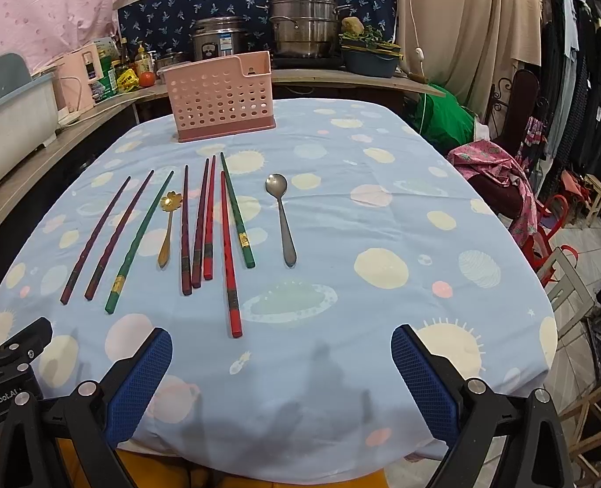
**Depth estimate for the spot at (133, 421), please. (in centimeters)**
It's about 6.4 centimeters away.

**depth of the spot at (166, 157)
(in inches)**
15.9 inches, roughly.

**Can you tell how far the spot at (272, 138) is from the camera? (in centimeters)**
About 42.7 centimeters from the camera.

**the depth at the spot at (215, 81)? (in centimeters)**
Somewhere near 38.8 centimeters.

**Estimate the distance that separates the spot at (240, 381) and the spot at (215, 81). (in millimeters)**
Looks like 445 millimeters.

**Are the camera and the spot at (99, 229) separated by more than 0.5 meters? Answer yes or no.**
No.

